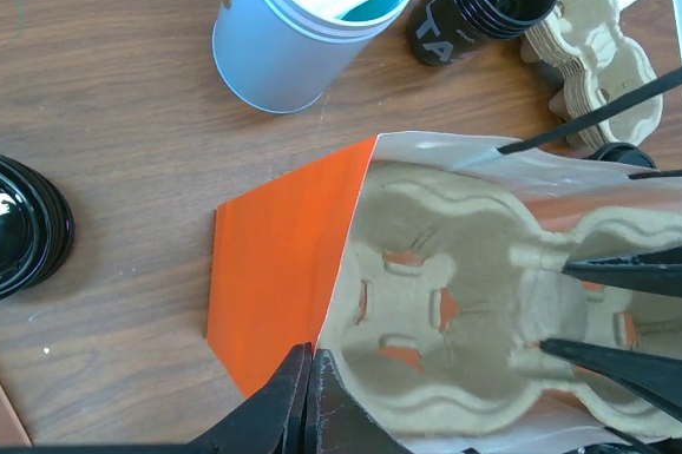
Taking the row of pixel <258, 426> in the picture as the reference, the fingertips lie above it.
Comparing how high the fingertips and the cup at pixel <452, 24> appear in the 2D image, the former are lower.
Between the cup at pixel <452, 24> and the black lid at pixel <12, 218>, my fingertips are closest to the black lid.
